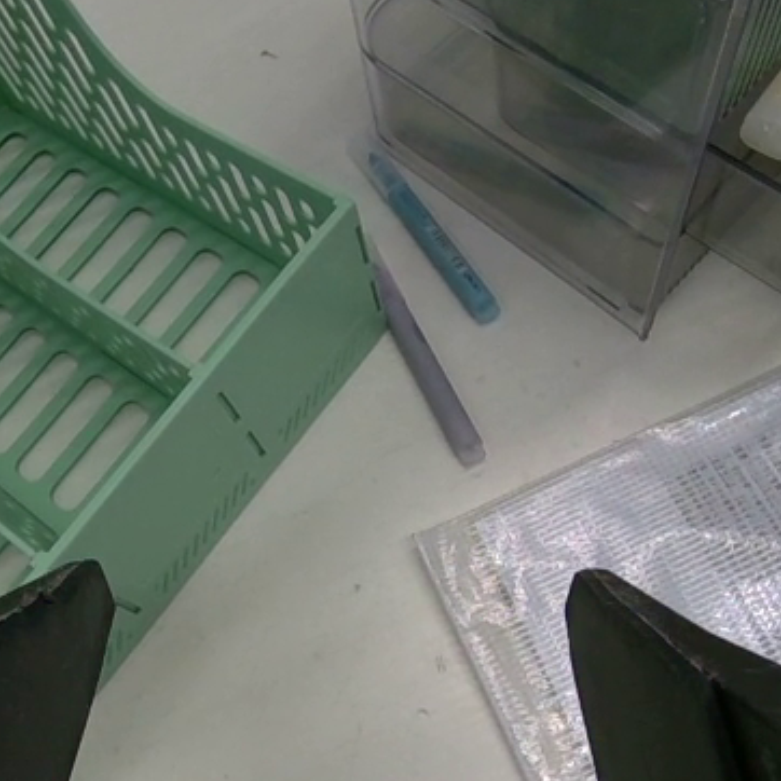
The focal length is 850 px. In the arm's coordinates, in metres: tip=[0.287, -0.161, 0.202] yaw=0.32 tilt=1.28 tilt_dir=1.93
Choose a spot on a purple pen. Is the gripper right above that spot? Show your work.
Purple pen: pixel (428, 363)
Spot straight below the gripper: (417, 722)
Offset right in the picture ~ 0.010 m
Offset up in the picture ~ 0.146 m
Picture right, in the arm's axes = (cos(yaw), sin(yaw)) = (cos(0.32), sin(0.32)) = (0.949, 0.315)
Picture up, in the arm's axes = (-sin(yaw), cos(yaw)) = (-0.315, 0.949)
Move = offset right * picture right + offset up * picture up = 0.010 * (0.949, 0.315) + 0.146 * (-0.315, 0.949) = (-0.036, 0.142) m
Goal = tip + move = (0.287, -0.161) + (-0.036, 0.142) = (0.251, -0.019) m
Length of the move = sqrt((-0.036)**2 + 0.142**2) = 0.146 m
Lined up (within 0.02 m)? 0.146 >= 0.02, so no
